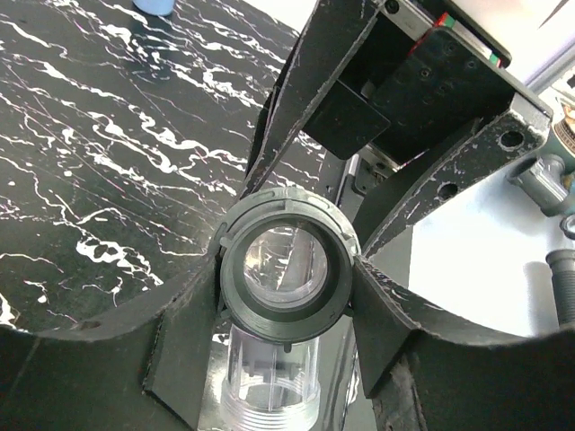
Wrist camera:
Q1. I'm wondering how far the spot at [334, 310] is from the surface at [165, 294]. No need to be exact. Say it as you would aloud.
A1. seven centimetres

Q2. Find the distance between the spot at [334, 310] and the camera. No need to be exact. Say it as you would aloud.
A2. fourteen centimetres

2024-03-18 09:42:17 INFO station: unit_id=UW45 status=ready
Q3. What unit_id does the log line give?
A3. The log line gives the unit_id as UW45.

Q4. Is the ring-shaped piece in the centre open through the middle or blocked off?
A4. Open through the middle

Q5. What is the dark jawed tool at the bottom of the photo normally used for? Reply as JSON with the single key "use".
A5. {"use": "gripping and holding objects"}

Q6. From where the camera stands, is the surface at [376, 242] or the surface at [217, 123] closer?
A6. the surface at [376, 242]

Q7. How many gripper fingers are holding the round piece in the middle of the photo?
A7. Two

